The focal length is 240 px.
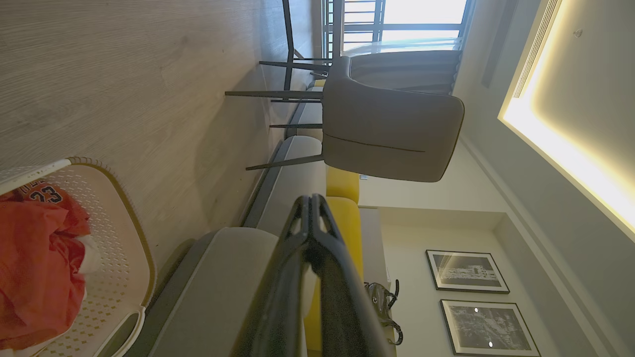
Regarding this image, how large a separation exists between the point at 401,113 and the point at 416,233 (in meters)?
2.255

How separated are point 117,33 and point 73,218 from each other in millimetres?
416

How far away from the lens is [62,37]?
0.408 m

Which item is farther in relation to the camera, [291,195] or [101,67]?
[291,195]

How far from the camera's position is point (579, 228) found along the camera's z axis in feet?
6.136

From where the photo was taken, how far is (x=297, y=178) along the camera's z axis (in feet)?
4.702

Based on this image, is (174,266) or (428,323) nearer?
(174,266)

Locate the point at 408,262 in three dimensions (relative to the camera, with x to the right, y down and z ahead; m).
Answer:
(0.973, 0.973, 2.516)

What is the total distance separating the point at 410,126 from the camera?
0.933 meters

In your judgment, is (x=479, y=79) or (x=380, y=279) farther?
(x=479, y=79)

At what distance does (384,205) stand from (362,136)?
1893 mm

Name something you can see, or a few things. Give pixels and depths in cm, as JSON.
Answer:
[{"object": "laundry basket", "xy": [121, 247], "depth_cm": 42.7}, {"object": "grey chair", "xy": [391, 133], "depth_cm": 97.0}]

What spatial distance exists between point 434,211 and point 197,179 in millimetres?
2592

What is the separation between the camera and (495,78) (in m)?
3.030

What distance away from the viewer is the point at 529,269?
2.130 metres

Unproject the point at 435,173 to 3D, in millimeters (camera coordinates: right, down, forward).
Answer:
(507, 17, 1021)

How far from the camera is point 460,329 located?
76.47 inches

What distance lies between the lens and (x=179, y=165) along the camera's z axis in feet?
2.436
